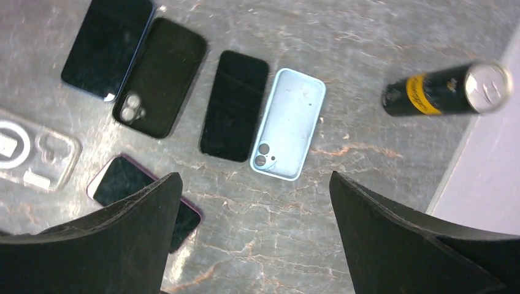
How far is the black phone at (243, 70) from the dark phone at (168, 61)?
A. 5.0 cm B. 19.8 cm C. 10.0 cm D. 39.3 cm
C. 10.0 cm
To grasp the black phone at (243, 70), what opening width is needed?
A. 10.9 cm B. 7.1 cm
B. 7.1 cm
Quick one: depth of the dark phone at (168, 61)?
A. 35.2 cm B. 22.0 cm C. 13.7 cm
A. 35.2 cm
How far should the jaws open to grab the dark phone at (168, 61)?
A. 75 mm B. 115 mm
A. 75 mm
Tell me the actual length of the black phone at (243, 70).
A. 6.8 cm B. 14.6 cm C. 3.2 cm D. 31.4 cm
B. 14.6 cm
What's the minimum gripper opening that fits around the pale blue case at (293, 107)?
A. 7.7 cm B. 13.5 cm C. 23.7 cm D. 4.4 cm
A. 7.7 cm
